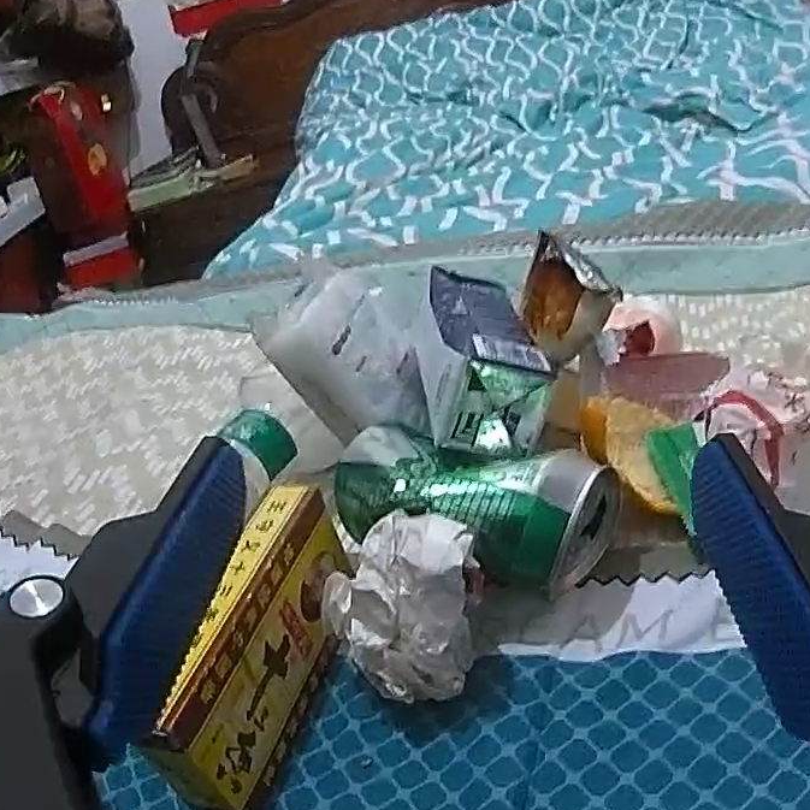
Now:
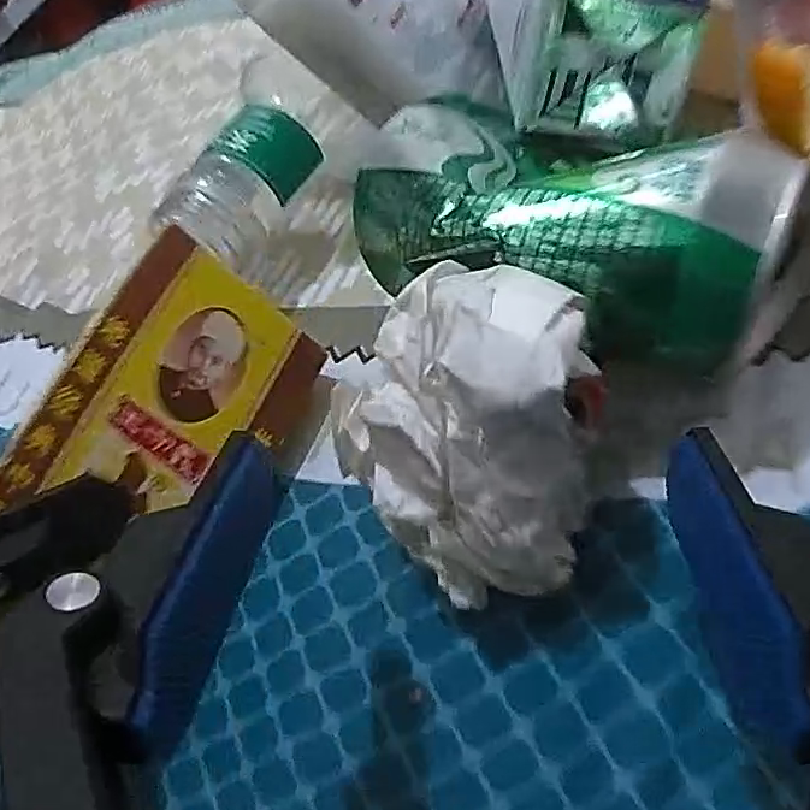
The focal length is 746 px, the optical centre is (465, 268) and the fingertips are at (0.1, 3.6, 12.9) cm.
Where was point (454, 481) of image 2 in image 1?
[402, 618]
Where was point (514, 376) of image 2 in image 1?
[438, 560]
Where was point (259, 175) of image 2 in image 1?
[257, 458]
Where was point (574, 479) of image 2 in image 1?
[466, 630]
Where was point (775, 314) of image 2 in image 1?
[590, 558]
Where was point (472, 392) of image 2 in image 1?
[415, 569]
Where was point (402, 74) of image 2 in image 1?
[361, 404]
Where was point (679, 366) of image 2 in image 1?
[525, 580]
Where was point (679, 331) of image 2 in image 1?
[524, 557]
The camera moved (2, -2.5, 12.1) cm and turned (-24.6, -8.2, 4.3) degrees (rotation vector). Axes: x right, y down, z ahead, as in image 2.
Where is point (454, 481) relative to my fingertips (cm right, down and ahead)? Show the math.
Match in image 1: (402, 618)
Lens distortion: too large to triangulate
Depth ≈ 12.2 cm
Right of the camera = (x - centre x) * depth / focal length = (454 - 465) * 12.2 / 746 = -0.2 cm
Down from the camera = (y - centre y) * depth / focal length = (481 - 268) * 12.2 / 746 = 3.5 cm
Offset = (right, down, depth) - fingertips = (-0.2, 3.5, 12.2) - (0.1, 3.6, 12.9) = (-0.3, -0.1, -0.7) cm
Between the fingers? yes
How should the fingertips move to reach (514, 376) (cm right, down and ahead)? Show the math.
Match in image 1: (438, 560)
Lens distortion: too large to triangulate
Depth ≈ 11.2 cm
Right of the camera = (x - centre x) * depth / focal length = (514 - 465) * 11.2 / 746 = 0.7 cm
Down from the camera = (y - centre y) * depth / focal length = (376 - 268) * 11.2 / 746 = 1.6 cm
Offset = (right, down, depth) - fingertips = (0.7, 1.6, 11.2) - (0.1, 3.6, 12.9) = (0.6, -2.0, -1.7) cm
Between the fingers? no
